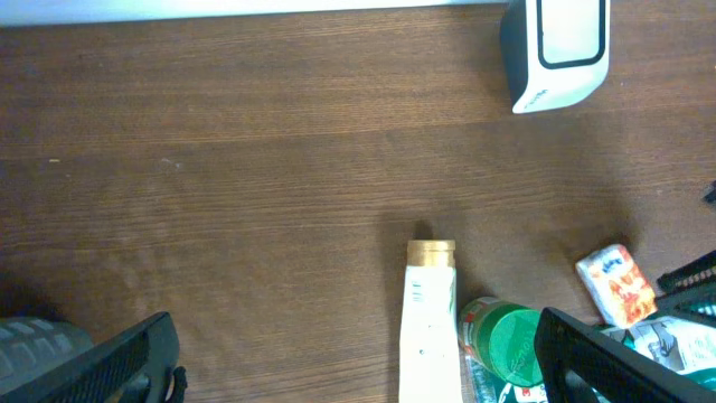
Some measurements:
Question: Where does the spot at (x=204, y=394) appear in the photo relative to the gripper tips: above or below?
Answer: In the photo, the spot at (x=204, y=394) is below the gripper tips.

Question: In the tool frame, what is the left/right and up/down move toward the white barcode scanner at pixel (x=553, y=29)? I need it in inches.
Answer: The alignment correction needed for the white barcode scanner at pixel (x=553, y=29) in the end effector's frame is 7.6in right and 2.7in up.

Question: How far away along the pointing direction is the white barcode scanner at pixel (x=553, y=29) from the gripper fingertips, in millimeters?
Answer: Measured along the approach axis, the fingertips are short of the white barcode scanner at pixel (x=553, y=29) by 326mm.

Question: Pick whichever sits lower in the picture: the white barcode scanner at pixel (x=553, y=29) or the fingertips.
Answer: In the picture, the fingertips appear lower than the white barcode scanner at pixel (x=553, y=29).

